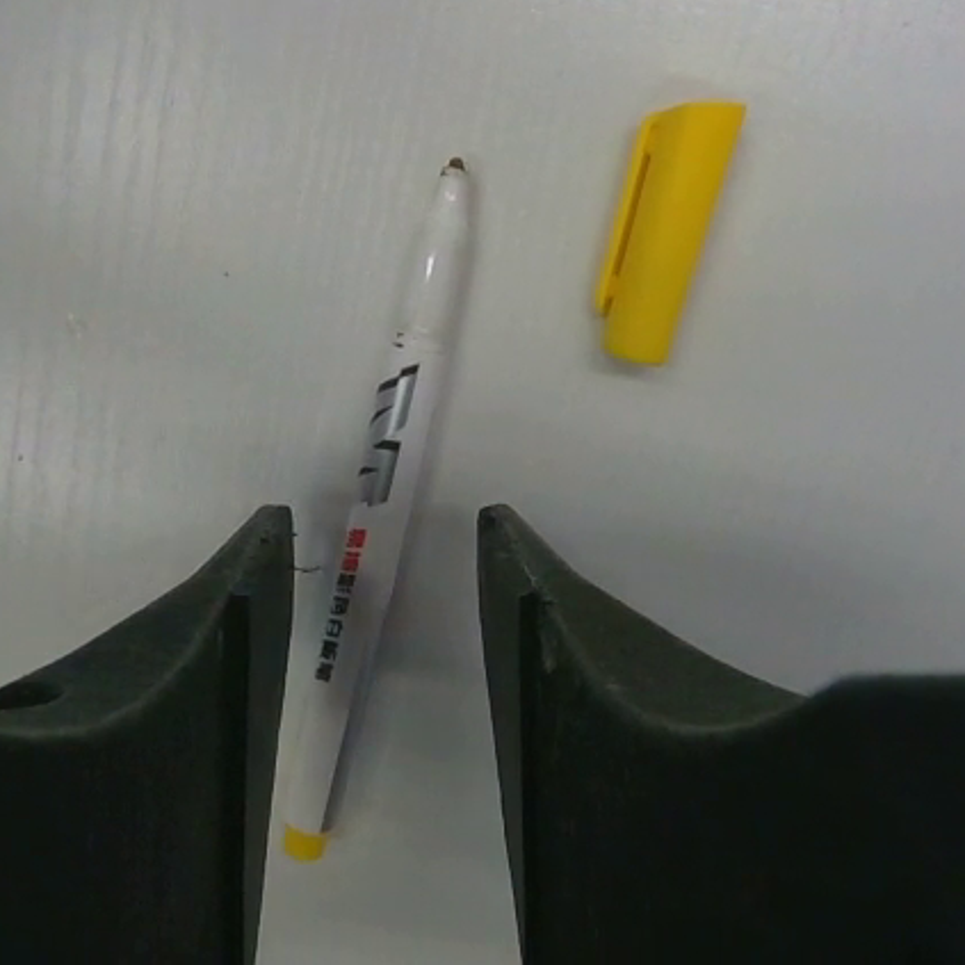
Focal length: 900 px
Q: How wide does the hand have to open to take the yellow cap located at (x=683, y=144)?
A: 14 millimetres
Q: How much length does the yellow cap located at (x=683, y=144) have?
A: 40 millimetres
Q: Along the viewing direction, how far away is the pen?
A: 150 millimetres
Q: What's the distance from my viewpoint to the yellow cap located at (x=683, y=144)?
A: 136 millimetres
